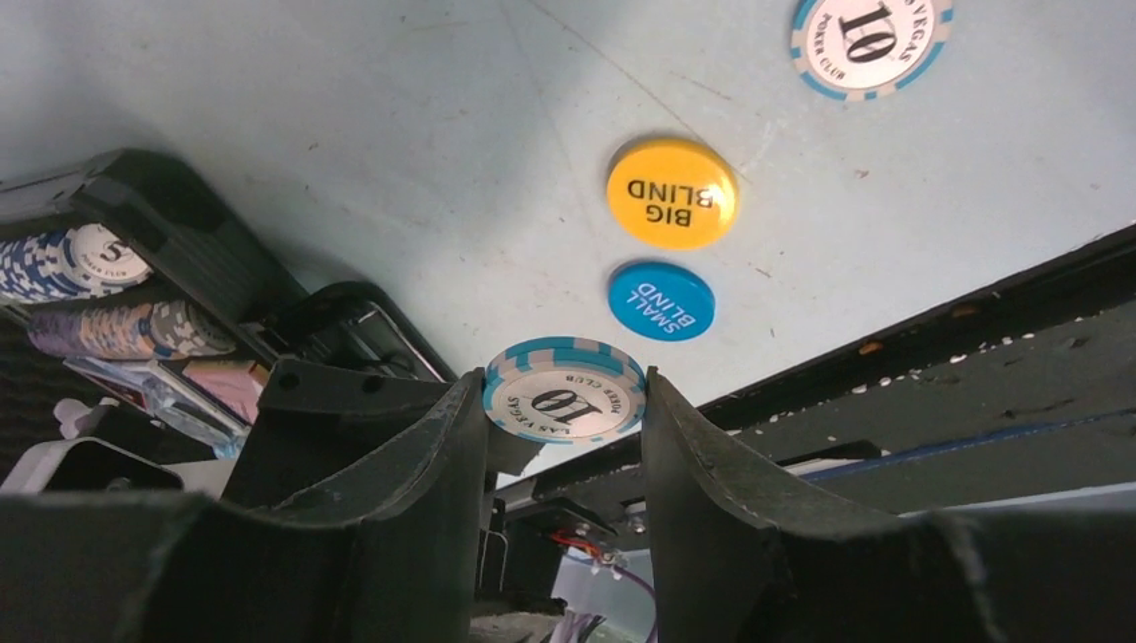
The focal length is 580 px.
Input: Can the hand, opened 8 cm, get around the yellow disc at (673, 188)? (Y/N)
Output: Y
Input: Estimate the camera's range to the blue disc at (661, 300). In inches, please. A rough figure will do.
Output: 10
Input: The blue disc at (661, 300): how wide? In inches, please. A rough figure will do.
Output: 2
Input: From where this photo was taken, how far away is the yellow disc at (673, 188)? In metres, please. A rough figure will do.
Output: 0.22
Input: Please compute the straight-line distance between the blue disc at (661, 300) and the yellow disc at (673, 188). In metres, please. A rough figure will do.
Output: 0.06
